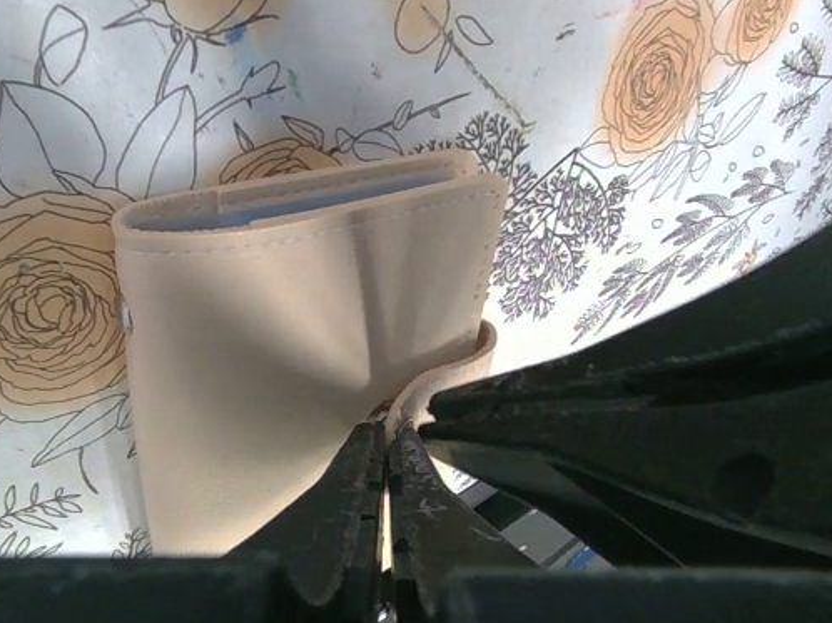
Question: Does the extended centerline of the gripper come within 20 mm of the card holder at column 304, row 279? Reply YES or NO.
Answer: NO.

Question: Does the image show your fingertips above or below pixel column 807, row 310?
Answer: Below.

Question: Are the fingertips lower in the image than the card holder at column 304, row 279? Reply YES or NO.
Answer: YES.

